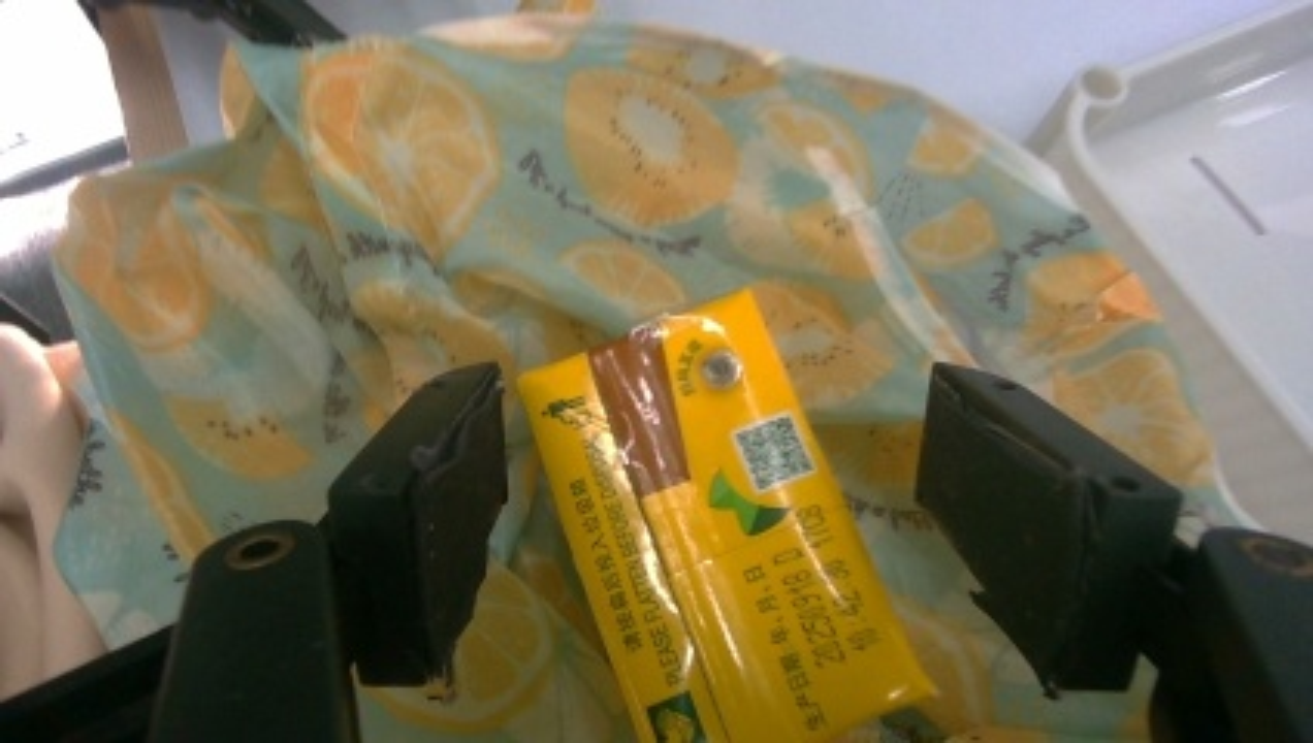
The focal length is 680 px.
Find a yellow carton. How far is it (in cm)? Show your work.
Position in the image: (760, 651)
Endpoints: (588, 592), (838, 490)
Size in pixels = √((838 − 588)² + (592 − 490)²) = 270 px
True size ≈ 3.8 cm
Depth = focal length × true size / size in pixels = 680 × 3.8 / 270 = 9.6 cm
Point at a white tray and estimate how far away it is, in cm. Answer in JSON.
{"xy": [1175, 137], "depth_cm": 23.9}
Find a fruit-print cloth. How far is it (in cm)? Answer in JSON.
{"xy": [490, 187], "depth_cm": 15.5}
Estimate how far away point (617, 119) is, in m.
0.162
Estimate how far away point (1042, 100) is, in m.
0.249
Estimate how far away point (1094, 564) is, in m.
0.068
